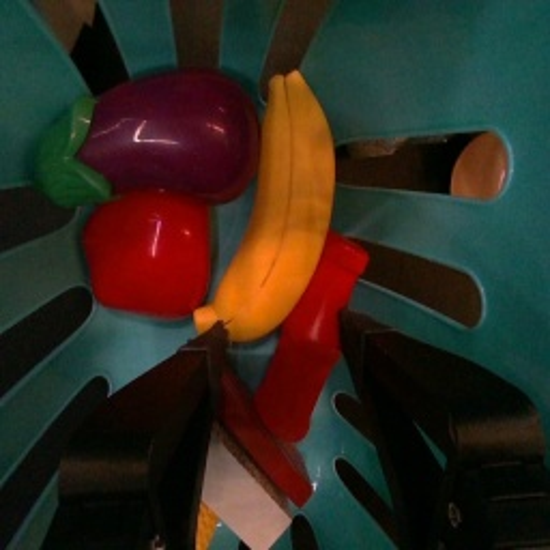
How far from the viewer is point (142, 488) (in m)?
0.068

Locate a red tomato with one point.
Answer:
[147, 254]

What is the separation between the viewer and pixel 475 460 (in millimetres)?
71

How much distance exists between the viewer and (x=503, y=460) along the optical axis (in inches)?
2.81

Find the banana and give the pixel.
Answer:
(280, 205)

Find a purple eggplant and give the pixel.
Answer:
(168,125)

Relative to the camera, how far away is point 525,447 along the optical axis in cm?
7.2

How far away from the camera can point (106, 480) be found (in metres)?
0.068

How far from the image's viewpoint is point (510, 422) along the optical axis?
0.236 feet

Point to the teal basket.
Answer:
(428, 87)

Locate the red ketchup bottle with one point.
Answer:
(299, 366)

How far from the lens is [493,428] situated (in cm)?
7.2
